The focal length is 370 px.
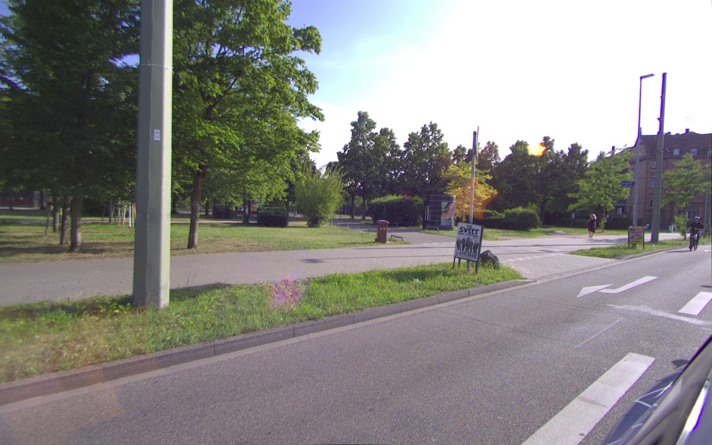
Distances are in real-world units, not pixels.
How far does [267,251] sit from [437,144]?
149ft

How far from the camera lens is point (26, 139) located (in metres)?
8.58

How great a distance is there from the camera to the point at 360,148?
155 feet

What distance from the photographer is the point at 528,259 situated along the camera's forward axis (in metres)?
12.4

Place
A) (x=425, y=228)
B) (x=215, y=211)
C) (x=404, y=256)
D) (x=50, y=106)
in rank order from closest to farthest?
(x=50, y=106) < (x=404, y=256) < (x=425, y=228) < (x=215, y=211)

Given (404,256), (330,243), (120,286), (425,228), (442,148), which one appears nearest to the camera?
(120,286)

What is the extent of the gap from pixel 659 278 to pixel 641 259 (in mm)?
5730

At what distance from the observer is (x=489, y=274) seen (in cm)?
883

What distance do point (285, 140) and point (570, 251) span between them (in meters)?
12.3

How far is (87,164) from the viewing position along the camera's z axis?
9.08 m

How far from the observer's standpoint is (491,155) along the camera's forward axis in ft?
175

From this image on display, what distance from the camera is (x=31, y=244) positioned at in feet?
35.7

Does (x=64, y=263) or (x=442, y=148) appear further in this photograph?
(x=442, y=148)

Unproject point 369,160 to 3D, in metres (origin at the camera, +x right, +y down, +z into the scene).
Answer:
(2.30, -6.89, 45.63)

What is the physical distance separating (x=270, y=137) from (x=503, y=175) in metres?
47.2

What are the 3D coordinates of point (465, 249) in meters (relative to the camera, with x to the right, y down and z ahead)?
(2.84, 0.75, 9.13)

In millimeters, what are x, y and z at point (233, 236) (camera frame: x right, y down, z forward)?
(-5176, 780, 16102)

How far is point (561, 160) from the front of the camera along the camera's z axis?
175 ft

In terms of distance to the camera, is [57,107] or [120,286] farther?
[57,107]

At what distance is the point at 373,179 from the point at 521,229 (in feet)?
70.8

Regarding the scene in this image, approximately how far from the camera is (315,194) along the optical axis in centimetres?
2828

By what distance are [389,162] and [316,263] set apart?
41163 mm

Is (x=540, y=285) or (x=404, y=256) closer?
(x=540, y=285)
